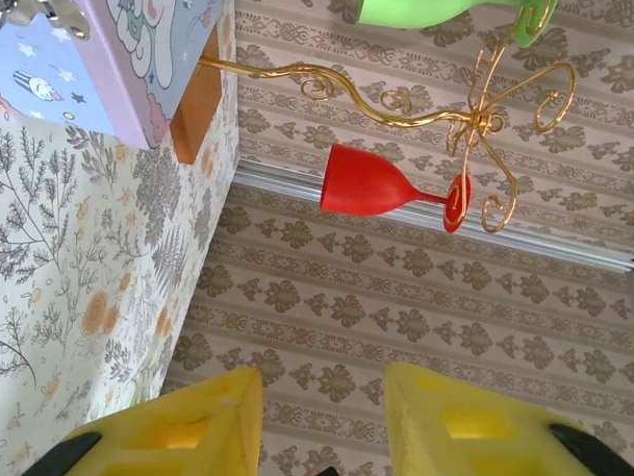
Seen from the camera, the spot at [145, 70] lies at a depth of 0.18 m.
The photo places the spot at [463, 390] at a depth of 0.08 m.
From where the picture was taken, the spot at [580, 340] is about 0.87 m away.
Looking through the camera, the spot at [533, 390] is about 0.81 m away.
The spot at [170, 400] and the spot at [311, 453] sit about 0.71 m from each other.
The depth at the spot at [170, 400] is 0.07 m.
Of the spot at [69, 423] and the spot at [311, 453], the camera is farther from the spot at [311, 453].
